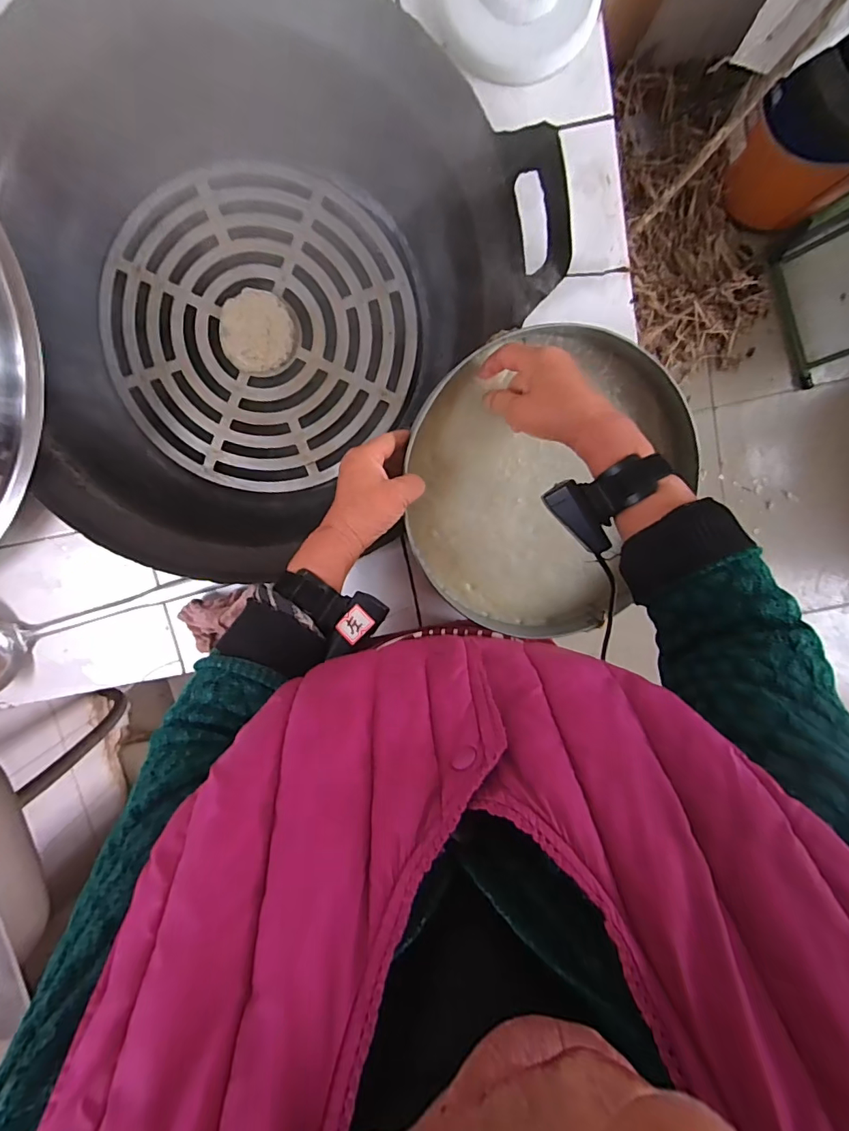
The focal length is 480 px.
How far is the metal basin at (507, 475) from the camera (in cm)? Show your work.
Edges: (551, 324), (551, 638)
Physical size ≈ 33.8 cm
Apparent size = 638 - 324 = 314 px
Depth = focal length × physical size / apparent size = 480 × 33.8 / 314 = 51.7 cm
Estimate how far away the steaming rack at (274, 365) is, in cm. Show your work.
Edges: (262, 162), (262, 494)
Physical size ≈ 41.8 cm
Apparent size = 494 - 162 = 332 px
Depth = focal length × physical size / apparent size = 480 × 41.8 / 332 = 60.4 cm
